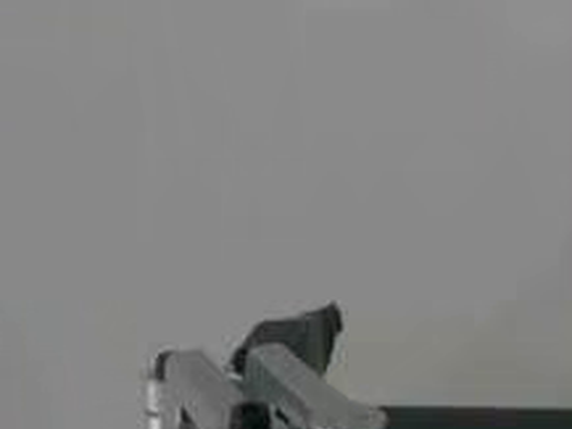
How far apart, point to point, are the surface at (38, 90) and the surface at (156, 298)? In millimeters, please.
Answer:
159
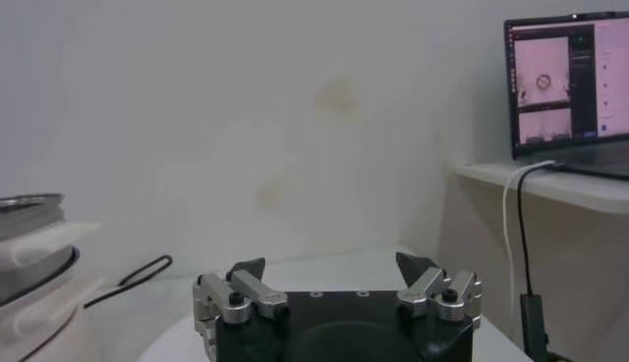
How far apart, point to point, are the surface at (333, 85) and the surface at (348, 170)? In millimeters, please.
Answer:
175
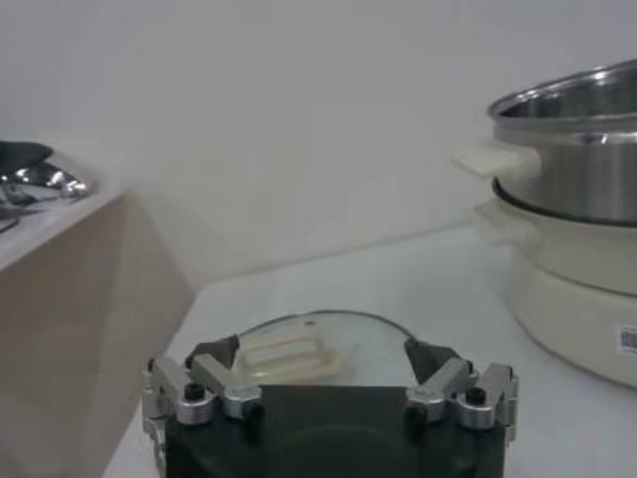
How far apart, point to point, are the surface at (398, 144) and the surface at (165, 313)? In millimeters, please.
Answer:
512
